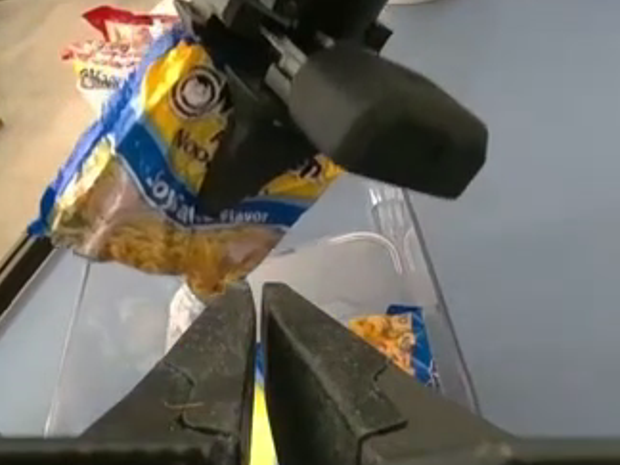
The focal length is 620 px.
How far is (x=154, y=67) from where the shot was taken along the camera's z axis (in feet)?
0.775

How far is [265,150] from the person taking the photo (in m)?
0.246

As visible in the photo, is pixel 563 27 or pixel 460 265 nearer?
pixel 460 265

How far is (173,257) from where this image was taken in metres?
0.276

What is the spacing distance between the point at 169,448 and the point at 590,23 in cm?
51.6

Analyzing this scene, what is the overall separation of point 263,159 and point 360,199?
0.573ft

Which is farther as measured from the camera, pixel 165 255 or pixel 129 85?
pixel 165 255

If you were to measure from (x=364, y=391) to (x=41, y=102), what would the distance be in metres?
2.962

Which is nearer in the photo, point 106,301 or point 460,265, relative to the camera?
point 460,265

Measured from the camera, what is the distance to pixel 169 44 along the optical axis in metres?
0.239

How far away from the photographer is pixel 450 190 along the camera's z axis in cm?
20.5

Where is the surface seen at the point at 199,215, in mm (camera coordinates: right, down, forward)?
(-48, -7, 264)

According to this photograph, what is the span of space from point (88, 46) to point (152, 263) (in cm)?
26.7

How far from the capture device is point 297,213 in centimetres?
28.7

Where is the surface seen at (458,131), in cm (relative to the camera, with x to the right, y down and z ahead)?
(4.2, -3.0, 19.0)

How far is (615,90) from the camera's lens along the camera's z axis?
0.423 m

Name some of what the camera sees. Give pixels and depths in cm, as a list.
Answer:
- blue-yellow packet [186, 165]: 24.7 cm

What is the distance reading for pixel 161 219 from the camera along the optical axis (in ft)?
0.849
